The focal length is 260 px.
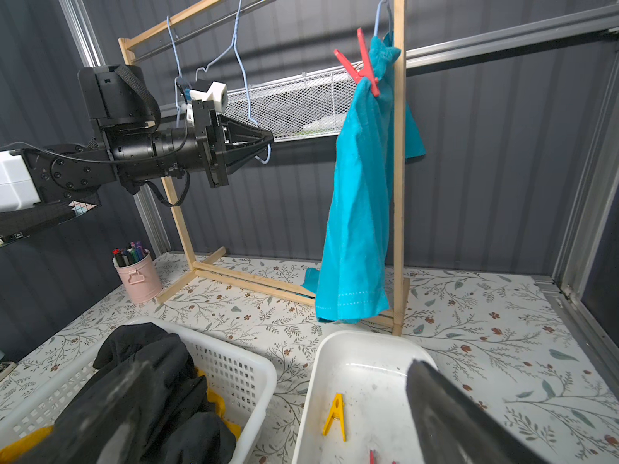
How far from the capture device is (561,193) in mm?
585

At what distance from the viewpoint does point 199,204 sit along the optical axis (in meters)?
0.862

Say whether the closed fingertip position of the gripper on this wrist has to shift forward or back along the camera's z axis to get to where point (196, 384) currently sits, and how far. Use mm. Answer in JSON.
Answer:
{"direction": "forward", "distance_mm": 236}

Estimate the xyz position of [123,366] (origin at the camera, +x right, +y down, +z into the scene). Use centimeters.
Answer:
(-25.0, 16.8, 32.7)

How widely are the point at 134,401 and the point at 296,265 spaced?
70.0 cm

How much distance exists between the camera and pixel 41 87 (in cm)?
60.6

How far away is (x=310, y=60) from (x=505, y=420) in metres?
0.692

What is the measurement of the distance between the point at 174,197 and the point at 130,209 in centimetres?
32.3

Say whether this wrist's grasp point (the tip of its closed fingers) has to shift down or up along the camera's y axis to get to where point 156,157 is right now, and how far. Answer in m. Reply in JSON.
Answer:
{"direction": "up", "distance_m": 0.136}

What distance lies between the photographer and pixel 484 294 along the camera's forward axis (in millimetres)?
602

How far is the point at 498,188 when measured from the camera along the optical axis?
610 millimetres

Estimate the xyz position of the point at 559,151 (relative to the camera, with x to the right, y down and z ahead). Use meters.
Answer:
(0.480, -0.146, 0.554)

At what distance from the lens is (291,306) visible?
0.631m

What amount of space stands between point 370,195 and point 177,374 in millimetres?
318

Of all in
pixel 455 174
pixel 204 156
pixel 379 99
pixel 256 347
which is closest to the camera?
pixel 379 99

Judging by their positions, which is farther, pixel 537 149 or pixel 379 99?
pixel 537 149

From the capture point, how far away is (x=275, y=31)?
0.580m

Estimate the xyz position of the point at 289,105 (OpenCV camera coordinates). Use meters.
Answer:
(-0.045, -0.252, 0.549)

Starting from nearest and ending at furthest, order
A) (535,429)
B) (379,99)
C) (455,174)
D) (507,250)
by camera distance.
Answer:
(379,99), (535,429), (455,174), (507,250)

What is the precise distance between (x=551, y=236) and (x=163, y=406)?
31.11 inches

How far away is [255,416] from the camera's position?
0.310 metres

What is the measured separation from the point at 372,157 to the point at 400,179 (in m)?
0.160

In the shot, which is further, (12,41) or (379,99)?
(12,41)

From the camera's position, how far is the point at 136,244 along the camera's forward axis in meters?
0.696

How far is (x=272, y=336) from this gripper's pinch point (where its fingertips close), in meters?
0.492

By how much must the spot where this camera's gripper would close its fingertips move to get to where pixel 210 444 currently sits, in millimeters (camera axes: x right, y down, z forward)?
(-96, 159, 172)
